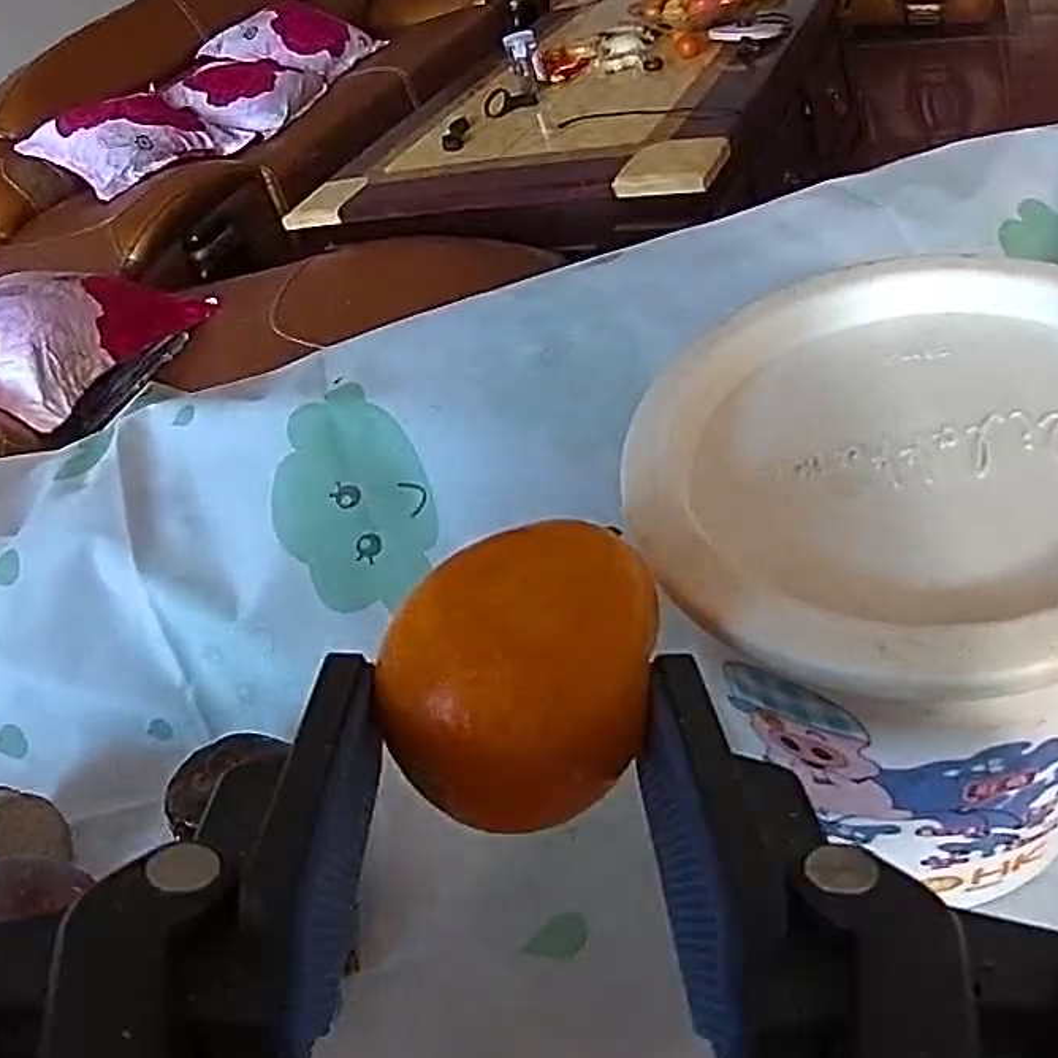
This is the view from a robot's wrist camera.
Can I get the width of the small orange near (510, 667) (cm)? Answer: 3.3
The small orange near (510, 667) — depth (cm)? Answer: 10.9
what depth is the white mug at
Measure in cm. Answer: 13.3
